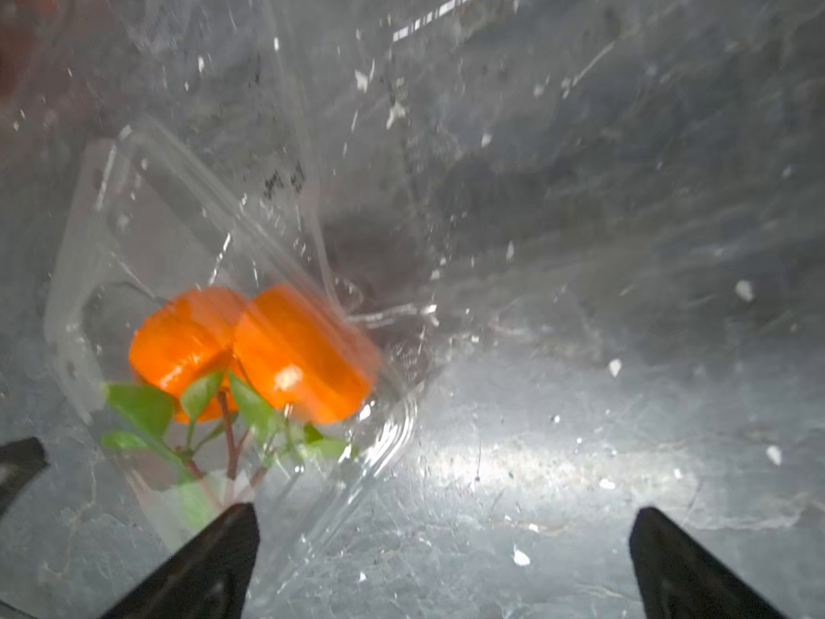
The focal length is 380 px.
the orange at [307, 360] L-R distance from jaws ... left 6.4 centimeters
the container at [159, 239] L-R distance from jaws ... left 19.3 centimeters
required vertical gripper shift to the container at [159, 239], wrist frame ... up 1.2 centimeters
forward distance from fingertips along the approach axis to the orange at [307, 360] ... 7.8 centimeters
